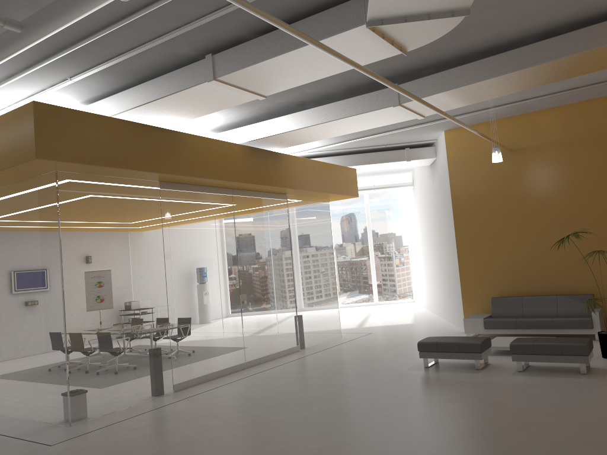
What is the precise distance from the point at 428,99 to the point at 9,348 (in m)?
7.00

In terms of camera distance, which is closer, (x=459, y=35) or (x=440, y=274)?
(x=459, y=35)

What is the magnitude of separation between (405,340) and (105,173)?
6.88m

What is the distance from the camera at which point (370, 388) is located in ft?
23.9

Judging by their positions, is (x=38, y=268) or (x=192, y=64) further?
(x=38, y=268)

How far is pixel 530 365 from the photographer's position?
7792 millimetres

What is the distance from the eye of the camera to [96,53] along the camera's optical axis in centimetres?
625

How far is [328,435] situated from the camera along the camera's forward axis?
5.47 metres

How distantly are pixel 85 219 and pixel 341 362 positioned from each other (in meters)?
4.92

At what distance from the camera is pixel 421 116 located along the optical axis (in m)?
8.47

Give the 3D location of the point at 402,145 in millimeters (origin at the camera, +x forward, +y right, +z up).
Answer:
(13047, 2450, 2038)

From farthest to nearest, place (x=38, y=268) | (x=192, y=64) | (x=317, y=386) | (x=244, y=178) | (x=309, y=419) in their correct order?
(x=244, y=178)
(x=317, y=386)
(x=38, y=268)
(x=192, y=64)
(x=309, y=419)

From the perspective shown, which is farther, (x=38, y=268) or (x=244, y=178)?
(x=244, y=178)

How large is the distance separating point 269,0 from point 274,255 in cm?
594

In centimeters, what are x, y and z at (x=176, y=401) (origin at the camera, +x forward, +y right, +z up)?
(749, -180, -248)

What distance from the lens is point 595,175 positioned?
10.2m

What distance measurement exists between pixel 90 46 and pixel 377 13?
333cm

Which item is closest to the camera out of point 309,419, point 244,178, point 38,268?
point 309,419

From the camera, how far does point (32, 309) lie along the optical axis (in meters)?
7.14

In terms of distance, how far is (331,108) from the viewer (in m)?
8.42

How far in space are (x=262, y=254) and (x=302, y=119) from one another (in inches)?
113

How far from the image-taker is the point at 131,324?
298 inches

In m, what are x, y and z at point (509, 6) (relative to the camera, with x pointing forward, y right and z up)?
(5.96, 2.34, 2.51)
